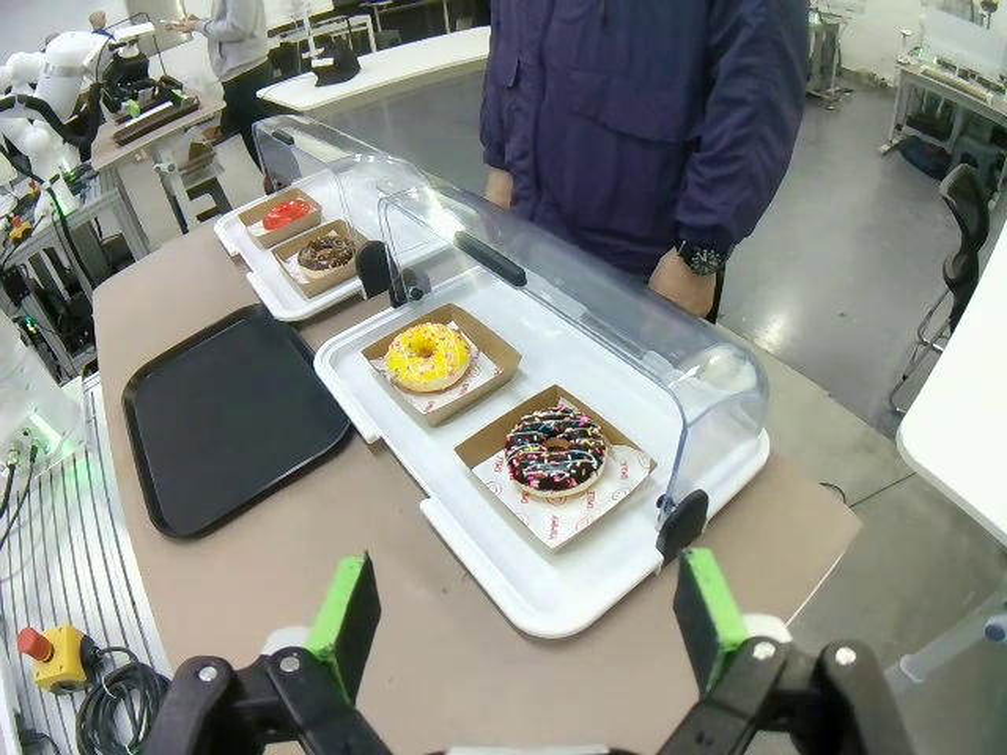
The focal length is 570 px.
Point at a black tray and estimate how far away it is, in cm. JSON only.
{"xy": [232, 412], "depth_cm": 64.3}
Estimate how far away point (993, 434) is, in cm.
46.4
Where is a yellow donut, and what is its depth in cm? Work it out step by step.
Location: (428, 354)
Opposite edges: (386, 357), (469, 357)
Span in pixels = 469 - 386 = 83 px
True span: about 9.3 cm
Depth = focal length * true span / span in pixels = 570 * 9.3 / 83 = 63.9 cm
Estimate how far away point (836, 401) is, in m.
1.545
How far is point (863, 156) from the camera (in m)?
2.800
